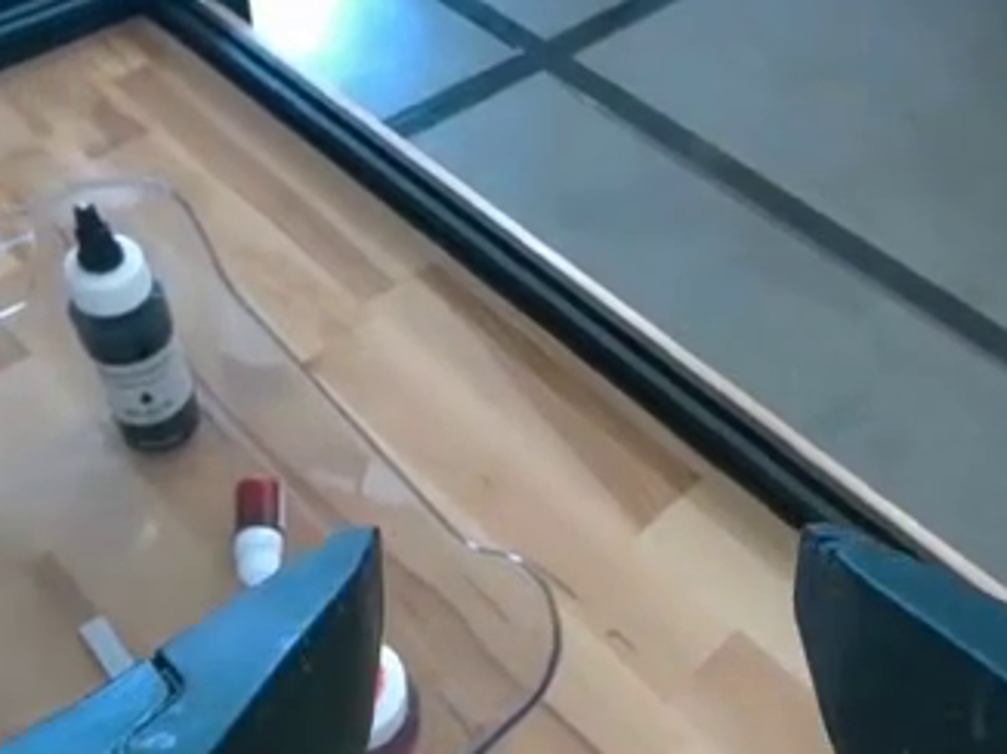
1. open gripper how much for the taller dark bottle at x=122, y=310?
1.3 inches
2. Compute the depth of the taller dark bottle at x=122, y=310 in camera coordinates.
14.2 inches
